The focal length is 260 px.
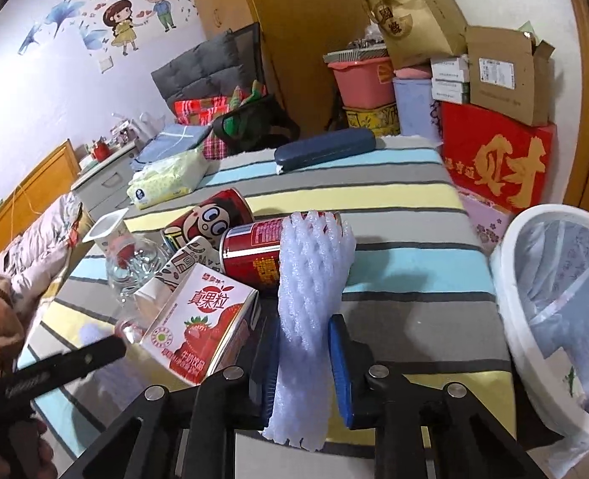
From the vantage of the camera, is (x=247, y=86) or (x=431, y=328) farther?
(x=247, y=86)

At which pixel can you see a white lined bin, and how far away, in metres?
(513,300), 0.124 metres

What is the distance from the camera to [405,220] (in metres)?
0.220

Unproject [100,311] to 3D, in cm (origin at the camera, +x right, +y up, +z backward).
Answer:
(-23.3, -8.0, -23.7)

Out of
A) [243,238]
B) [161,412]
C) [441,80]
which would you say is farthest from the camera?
[441,80]

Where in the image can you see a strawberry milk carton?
(205, 321)

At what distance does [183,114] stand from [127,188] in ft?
1.595

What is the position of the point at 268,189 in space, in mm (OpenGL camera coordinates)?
(-34, 65, -332)

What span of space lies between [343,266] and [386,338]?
0.202 ft

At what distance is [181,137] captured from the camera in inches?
33.17

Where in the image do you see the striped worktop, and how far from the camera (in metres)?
[412, 274], 0.174 metres

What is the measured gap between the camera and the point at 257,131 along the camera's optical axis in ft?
2.647

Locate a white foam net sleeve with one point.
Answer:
[307,300]

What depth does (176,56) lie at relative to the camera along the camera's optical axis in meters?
1.196

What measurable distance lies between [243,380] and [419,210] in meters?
0.217

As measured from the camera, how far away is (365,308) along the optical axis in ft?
0.540

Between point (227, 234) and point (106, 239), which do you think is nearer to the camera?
point (227, 234)

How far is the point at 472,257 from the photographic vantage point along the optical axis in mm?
167

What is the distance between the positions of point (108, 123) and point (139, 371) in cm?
164.4

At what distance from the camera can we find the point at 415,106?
2.504ft

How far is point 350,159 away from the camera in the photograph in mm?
341
